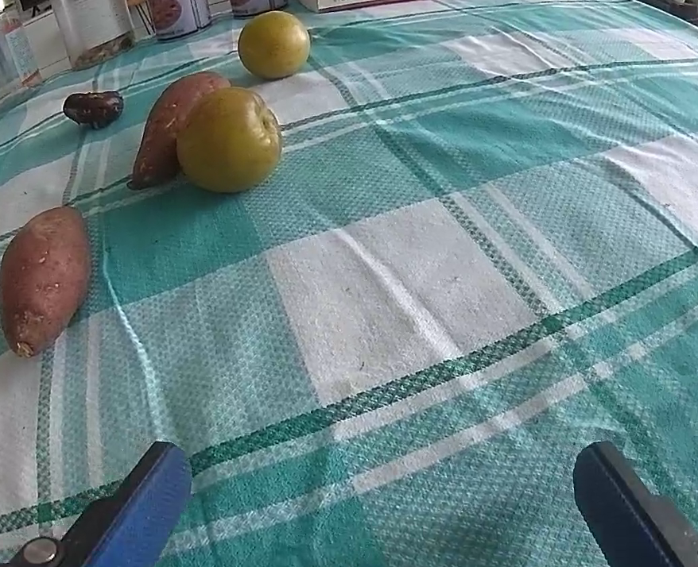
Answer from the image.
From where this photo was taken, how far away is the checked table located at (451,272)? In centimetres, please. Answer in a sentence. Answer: Looking through the camera, the checked table located at (451,272) is about 17.3 cm away.
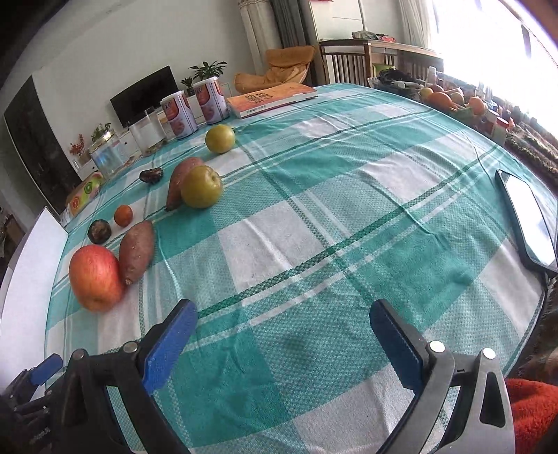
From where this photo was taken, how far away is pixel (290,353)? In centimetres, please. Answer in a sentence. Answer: Looking through the camera, pixel (290,353) is about 12.3 cm away.
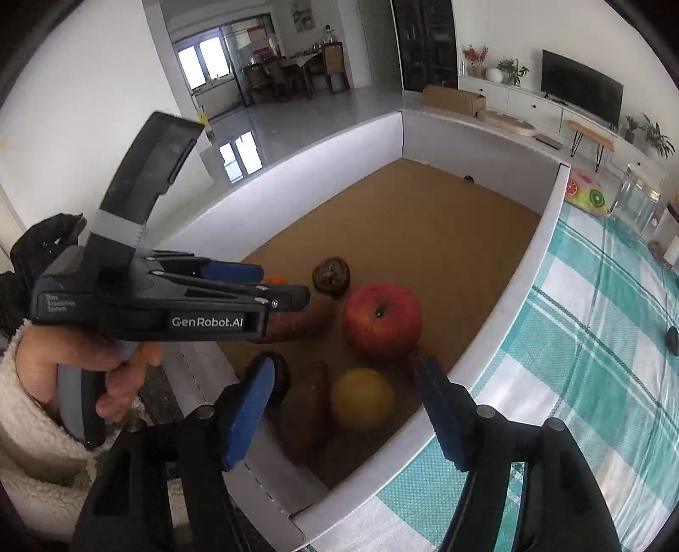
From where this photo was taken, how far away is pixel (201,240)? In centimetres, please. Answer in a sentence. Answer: Looking through the camera, pixel (201,240) is about 27.5 cm away.
